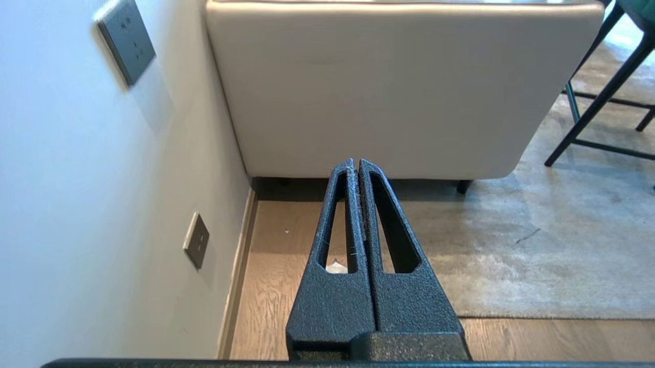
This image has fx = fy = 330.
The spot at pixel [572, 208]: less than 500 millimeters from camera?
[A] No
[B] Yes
A
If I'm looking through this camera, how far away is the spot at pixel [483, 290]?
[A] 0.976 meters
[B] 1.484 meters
A
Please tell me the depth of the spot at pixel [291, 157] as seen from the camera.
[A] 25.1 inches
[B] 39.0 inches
B
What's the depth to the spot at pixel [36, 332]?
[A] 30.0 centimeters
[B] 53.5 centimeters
A
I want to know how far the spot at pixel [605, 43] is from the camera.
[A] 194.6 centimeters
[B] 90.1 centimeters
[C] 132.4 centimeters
A
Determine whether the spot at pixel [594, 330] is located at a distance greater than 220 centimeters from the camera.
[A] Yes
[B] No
B
